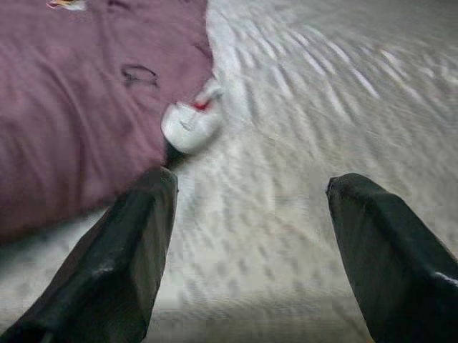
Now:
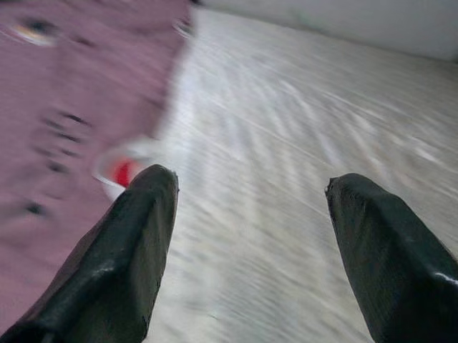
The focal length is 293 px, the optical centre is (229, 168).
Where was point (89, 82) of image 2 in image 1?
[145, 38]
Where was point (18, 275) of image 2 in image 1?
hidden
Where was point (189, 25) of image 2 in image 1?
out of view
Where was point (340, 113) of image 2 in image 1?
[369, 51]
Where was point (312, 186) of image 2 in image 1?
[357, 113]
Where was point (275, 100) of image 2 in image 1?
[307, 44]
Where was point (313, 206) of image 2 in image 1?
[362, 128]
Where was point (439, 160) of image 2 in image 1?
out of view
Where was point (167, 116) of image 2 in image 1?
[215, 65]
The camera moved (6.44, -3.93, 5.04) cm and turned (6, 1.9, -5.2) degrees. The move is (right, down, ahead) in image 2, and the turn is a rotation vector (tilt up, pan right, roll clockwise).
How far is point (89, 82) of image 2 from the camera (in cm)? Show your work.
Match in image 1: (145, 38)
Lens distortion: small
With the camera's turn undone = (145, 38) rotated by (-6, -1.9, 5.2) degrees = (148, 65)
Parallax in x = 148 - 89 = 59 px
Pixels from centre = 148 - 229 = -81 px
Depth = (focal length * move right - pixels from centre * move ahead) / parallax = (293 * 6.44 - (-81) * 5.04) / 59 = (1886.92 - (-408.24)) / 59 = 2295.16 / 59 = 38.9 cm
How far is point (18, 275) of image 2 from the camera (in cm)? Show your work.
Match in image 1: hidden, so can't triangulate
Estimated depth: about 20.3 cm
